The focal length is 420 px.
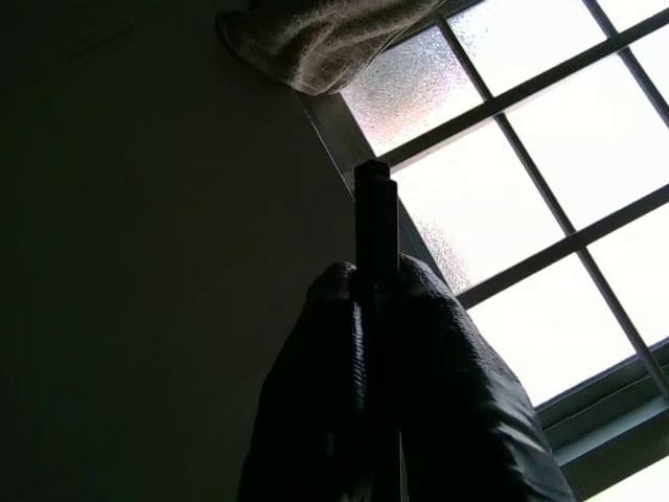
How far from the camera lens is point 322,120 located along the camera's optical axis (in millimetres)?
497

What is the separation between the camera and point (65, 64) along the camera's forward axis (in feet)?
1.446

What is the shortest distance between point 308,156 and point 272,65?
9.2 cm

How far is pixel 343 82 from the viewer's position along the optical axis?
0.491 meters

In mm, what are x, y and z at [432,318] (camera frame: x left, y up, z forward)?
(-16, -11, 68)

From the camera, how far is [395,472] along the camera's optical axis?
71mm

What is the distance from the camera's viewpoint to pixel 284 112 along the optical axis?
424 millimetres

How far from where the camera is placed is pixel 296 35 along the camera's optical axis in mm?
403

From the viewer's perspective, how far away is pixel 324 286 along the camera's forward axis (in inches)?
3.38

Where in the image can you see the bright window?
[524, 157]

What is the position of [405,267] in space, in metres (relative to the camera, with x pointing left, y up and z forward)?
(-0.015, -0.004, 0.088)

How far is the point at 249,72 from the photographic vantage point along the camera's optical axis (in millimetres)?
429
